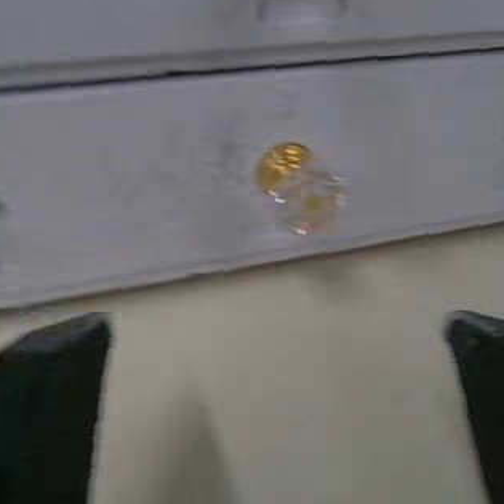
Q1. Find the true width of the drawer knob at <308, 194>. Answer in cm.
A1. I'd estimate 1.6 centimeters.

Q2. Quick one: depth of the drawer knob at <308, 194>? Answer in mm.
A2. Estimated at 154 millimeters.

